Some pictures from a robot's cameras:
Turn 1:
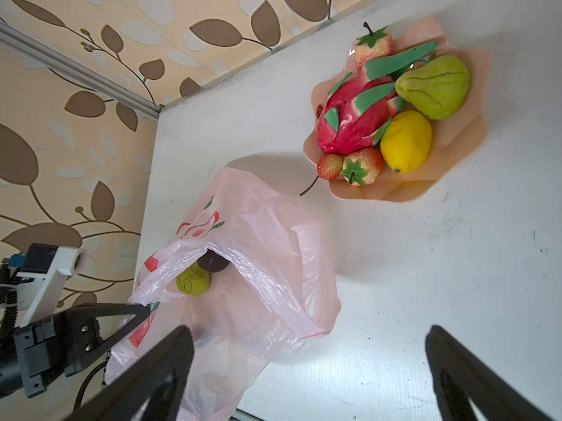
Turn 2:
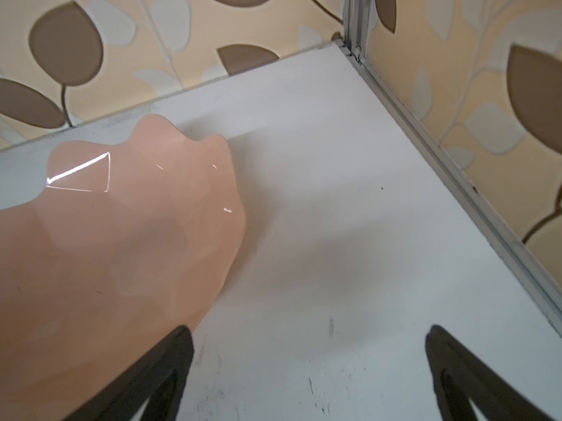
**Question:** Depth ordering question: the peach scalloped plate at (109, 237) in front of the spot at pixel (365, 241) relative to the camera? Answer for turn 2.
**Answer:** no

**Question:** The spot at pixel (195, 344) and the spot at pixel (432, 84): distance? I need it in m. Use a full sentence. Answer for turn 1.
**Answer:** From the spot at pixel (195, 344) to the spot at pixel (432, 84) it is 0.564 metres.

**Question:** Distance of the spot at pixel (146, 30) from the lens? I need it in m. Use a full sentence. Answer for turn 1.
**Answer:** The range from the camera to the spot at pixel (146, 30) is 0.586 metres.

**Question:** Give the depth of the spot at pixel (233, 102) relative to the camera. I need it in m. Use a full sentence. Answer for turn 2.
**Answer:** The spot at pixel (233, 102) has a depth from the camera of 0.372 metres.

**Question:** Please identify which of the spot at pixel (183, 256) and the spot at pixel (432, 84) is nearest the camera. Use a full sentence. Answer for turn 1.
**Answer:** Of the spot at pixel (183, 256) and the spot at pixel (432, 84), the camera is closer to the spot at pixel (432, 84).

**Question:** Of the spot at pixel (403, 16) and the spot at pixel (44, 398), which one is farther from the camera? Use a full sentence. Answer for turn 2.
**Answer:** Of the spot at pixel (44, 398) and the spot at pixel (403, 16), the one farther from the camera is the spot at pixel (403, 16).

